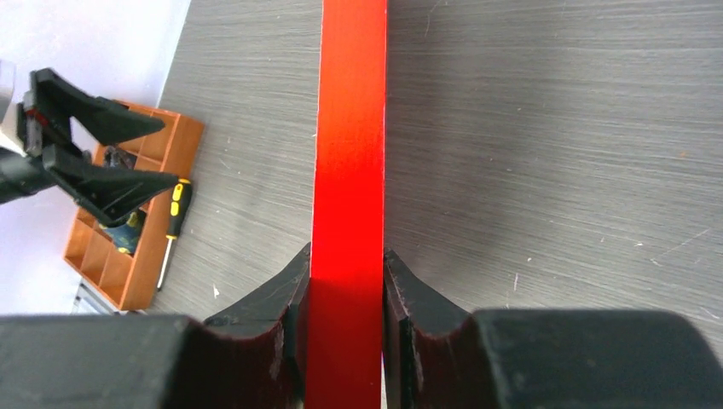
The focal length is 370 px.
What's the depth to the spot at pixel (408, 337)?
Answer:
The spot at pixel (408, 337) lies at roughly 79 mm from the camera.
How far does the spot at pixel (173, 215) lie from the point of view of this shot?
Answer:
The spot at pixel (173, 215) has a depth from the camera of 619 mm.
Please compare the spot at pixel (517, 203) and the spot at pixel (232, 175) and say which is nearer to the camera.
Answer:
Of the spot at pixel (232, 175) and the spot at pixel (517, 203), the one nearer the lens is the spot at pixel (517, 203).
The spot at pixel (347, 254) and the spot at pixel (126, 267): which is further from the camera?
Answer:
Of the two, the spot at pixel (347, 254) and the spot at pixel (126, 267), the farther is the spot at pixel (126, 267).
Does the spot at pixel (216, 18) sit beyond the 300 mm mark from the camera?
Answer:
yes
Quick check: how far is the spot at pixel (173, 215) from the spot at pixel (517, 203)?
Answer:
The real-world distance between the spot at pixel (173, 215) and the spot at pixel (517, 203) is approximately 533 mm.
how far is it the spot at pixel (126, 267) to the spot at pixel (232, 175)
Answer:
Straight-line distance, the spot at pixel (126, 267) to the spot at pixel (232, 175): 275 mm.
